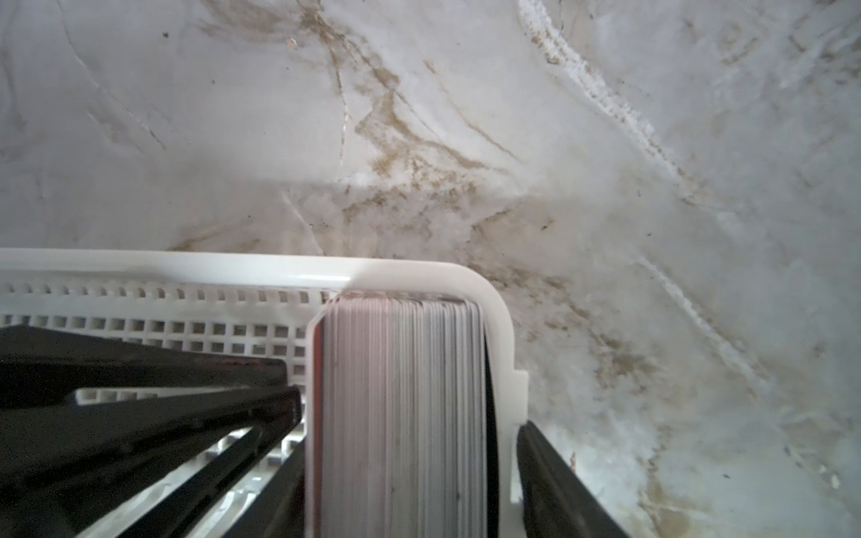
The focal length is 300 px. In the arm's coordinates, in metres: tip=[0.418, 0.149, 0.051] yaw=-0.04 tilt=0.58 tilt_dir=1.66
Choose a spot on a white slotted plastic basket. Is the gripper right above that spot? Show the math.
White slotted plastic basket: at (189, 301)
Spot straight below the gripper: (426, 439)
Error right in the picture ≈ -0.109 m
Error up in the picture ≈ 0.041 m
Picture right, in the arm's axes = (cos(yaw), sin(yaw)) = (cos(-0.04), sin(-0.04)) = (0.999, -0.040)
Picture up, in the arm's axes = (-sin(yaw), cos(yaw)) = (0.040, 0.999)
Move = error right × picture right + error up × picture up = -0.109 × (0.999, -0.040) + 0.041 × (0.040, 0.999) = (-0.107, 0.045) m
Goal = tip + move = (0.418, 0.149) + (-0.107, 0.045) = (0.311, 0.194) m
Distance to move = √((-0.107)² + 0.045²) = 0.116 m
Lined up (within 0.02 m)? 0.116 ≥ 0.02, so no
